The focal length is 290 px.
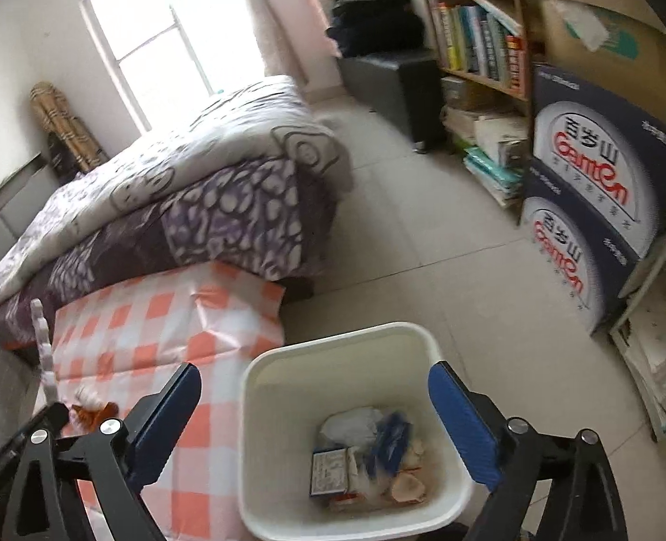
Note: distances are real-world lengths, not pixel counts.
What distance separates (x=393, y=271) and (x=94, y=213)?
2.608ft

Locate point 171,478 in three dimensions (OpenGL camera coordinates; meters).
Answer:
(-0.188, -0.242, -0.238)

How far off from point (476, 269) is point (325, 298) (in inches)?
15.09

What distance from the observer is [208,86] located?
6.449ft

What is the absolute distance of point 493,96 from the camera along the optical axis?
758 millimetres

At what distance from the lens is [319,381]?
0.370 meters

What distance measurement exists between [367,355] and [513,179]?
63.2cm

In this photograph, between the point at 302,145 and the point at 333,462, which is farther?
the point at 302,145

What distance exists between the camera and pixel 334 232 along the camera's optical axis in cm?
88.7

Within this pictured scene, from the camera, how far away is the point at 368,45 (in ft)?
3.921

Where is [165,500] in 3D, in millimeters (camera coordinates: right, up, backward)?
(-191, -265, -217)

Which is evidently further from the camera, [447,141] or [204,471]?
[447,141]

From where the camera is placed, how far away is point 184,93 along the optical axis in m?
1.972

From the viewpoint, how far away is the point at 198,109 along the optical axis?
1.286 metres

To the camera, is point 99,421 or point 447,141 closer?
point 99,421

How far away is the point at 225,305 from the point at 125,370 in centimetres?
20.8

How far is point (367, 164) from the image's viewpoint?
1.143 meters

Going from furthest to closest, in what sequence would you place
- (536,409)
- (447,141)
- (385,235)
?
(447,141) → (385,235) → (536,409)

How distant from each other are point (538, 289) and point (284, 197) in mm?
604

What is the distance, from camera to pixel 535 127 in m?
0.484

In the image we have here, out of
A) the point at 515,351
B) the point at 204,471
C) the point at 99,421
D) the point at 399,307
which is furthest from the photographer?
the point at 399,307

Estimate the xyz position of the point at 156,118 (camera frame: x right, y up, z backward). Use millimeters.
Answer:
(-1574, 1431, -2050)

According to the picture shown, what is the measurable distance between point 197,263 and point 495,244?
72.2cm
